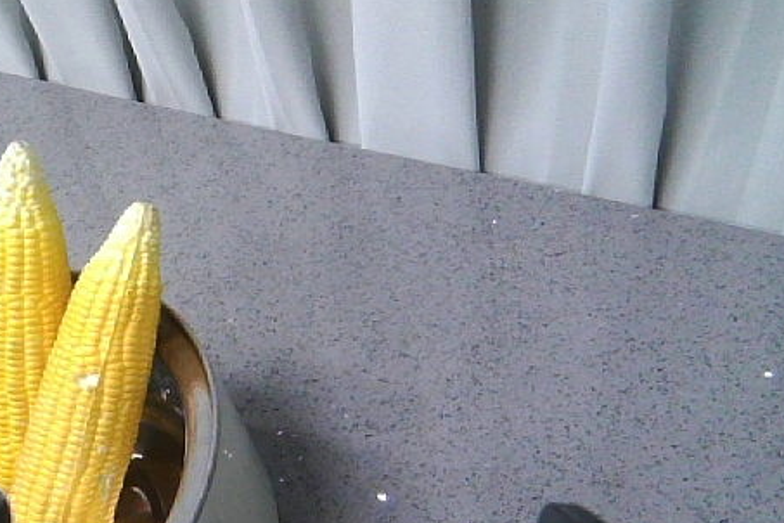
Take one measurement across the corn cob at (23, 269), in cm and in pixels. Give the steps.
Actual size: about 13.3 cm
Edge pixels: (21, 142), (27, 426)
Size in pixels = sqrt((27 - 21)^2 + (426 - 142)^2) = 284 px
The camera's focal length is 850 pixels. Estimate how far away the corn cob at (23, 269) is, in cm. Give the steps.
Distance = focal length * actual size / size in pixels = 850 * 13.3 / 284 = 39.8 cm
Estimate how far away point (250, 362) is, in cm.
56.4
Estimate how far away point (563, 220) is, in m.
0.60
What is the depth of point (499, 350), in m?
0.53
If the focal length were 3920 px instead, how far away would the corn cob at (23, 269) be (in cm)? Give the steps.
Distance = focal length * actual size / size in pixels = 3920 * 13.3 / 284 = 183.6 cm
